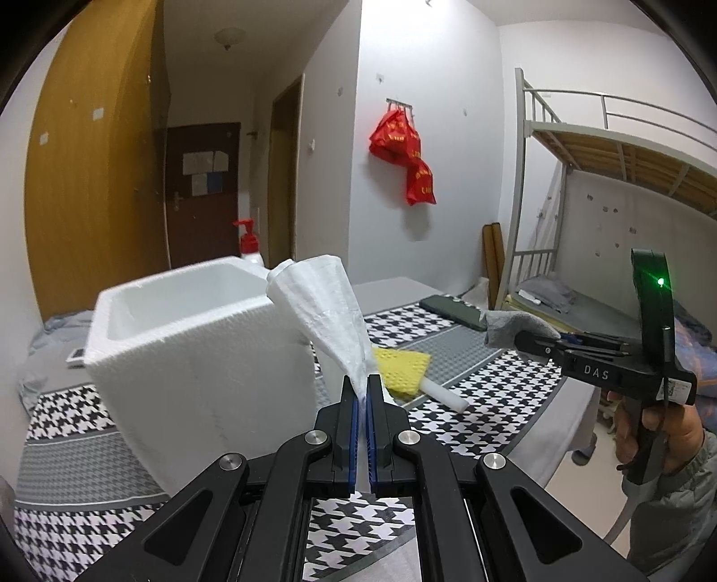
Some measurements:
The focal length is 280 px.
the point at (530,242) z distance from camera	2.06 m
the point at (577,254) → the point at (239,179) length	3.98 m
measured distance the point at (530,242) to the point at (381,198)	1.48 m
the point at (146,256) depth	1.72 m
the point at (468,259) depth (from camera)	2.20 m
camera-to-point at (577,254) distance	1.70 m
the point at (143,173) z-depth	1.49 m
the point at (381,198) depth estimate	1.51 m
